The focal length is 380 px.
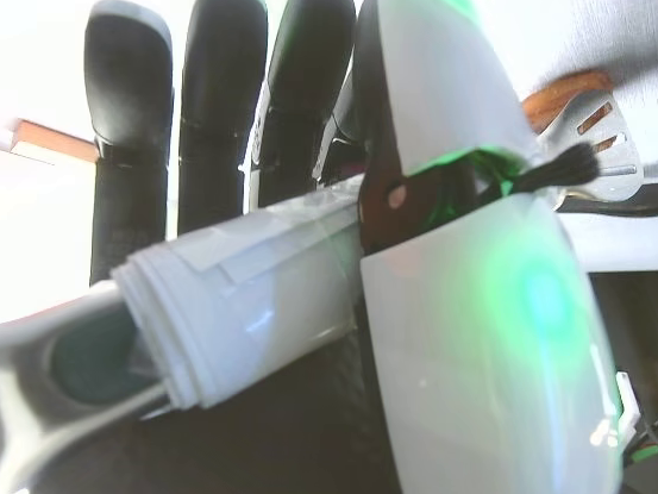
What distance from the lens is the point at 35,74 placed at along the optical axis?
0.644ft

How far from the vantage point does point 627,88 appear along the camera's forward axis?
0.16m

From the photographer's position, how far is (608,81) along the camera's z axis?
0.15 metres

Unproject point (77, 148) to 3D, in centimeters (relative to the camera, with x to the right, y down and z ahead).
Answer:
(-17.0, -6.7, 26.2)

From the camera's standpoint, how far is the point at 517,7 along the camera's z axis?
13.0 cm

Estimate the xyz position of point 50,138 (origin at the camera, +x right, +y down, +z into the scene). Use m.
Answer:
(-0.184, -0.072, 0.254)

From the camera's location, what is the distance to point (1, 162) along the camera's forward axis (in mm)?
300

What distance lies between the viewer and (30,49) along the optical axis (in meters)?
0.18

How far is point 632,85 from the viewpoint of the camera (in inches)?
6.17

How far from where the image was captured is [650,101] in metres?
0.17

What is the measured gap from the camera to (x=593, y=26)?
0.435 ft
